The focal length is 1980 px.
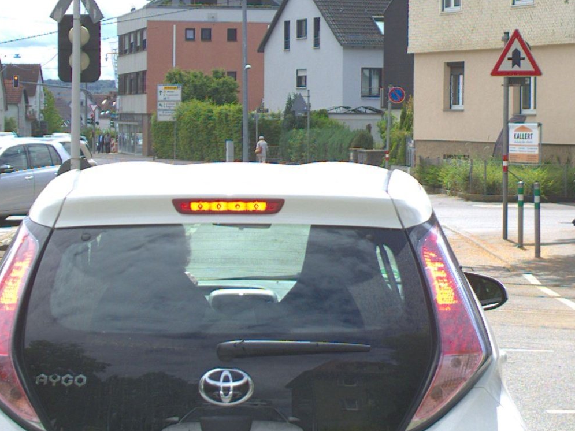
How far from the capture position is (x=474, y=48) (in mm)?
55751

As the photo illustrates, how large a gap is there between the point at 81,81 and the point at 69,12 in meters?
1.08

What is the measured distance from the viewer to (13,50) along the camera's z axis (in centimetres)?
7320

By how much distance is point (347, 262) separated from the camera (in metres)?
5.20

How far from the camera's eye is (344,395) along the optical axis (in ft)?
16.3

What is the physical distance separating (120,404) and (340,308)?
635mm

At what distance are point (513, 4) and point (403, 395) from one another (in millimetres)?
49468

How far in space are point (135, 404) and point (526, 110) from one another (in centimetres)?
4905

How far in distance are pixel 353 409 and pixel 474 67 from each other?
5187cm

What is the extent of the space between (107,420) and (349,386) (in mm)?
612

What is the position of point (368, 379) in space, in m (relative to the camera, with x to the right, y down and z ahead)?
(0.21, 0.41, 5.00)

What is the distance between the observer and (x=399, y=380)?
4.99 meters

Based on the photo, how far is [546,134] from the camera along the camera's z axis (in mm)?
50052

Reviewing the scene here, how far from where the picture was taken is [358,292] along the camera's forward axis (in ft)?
16.8

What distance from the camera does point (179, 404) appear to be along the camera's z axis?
16.5 feet

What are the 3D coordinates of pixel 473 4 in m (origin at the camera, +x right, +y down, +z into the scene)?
(5.25, -5.94, 55.95)

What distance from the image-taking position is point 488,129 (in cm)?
5537

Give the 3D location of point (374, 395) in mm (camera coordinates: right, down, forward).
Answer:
(217, 449, 4983)
